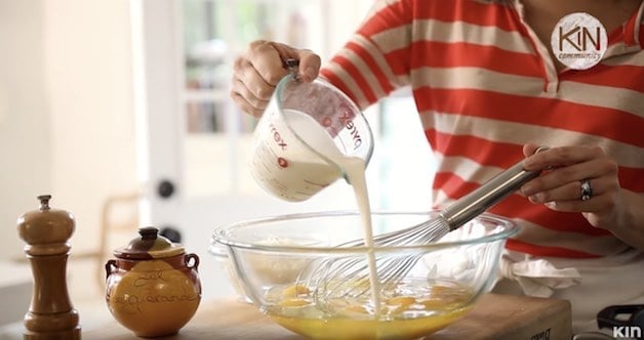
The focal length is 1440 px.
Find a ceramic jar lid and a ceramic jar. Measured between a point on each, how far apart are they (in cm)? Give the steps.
Ceramic jar lid: pixel (149, 246), depth ≈ 140.6 cm
Ceramic jar: pixel (153, 285), depth ≈ 138.5 cm
Difference in the image plane ≈ 3.7 cm
Depth difference = 140.6 − 138.5 = 2.1 cm
Straight-line distance = √(difference in the image plane² + depth difference²) = √(3.7² + 2.1²) = 4.3 cm
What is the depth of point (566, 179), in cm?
145.2
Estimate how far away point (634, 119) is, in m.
1.625
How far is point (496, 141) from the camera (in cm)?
168.3
